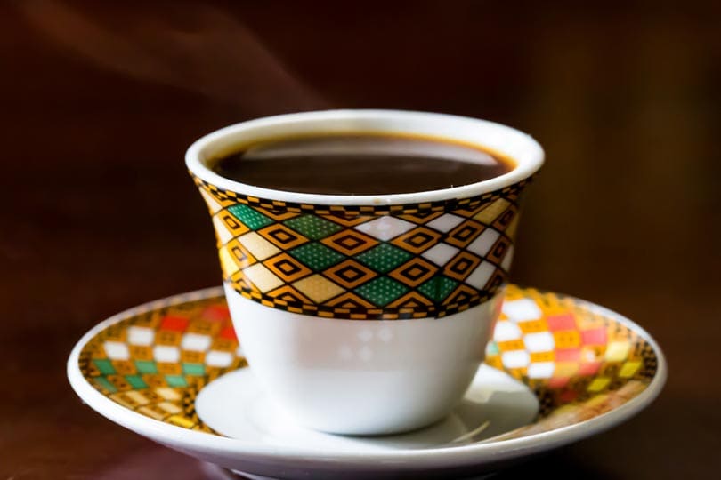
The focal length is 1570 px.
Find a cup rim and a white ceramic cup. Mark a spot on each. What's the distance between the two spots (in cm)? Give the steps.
Cup rim: at (372, 123), depth ≈ 33.0 cm
White ceramic cup: at (328, 305), depth ≈ 28.0 cm
Offset in the image plane ≈ 3.7 cm
Depth offset = 33.0 - 28.0 = 5.0 cm
Straight-line distance = √(offset in the image plane² + depth offset²) = √(3.7² + 5.0²) = 6.2 cm
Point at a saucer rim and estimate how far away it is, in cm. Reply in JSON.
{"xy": [392, 455], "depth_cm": 25.4}
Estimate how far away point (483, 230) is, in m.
0.284
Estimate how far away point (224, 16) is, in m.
0.424
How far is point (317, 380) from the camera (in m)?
0.289
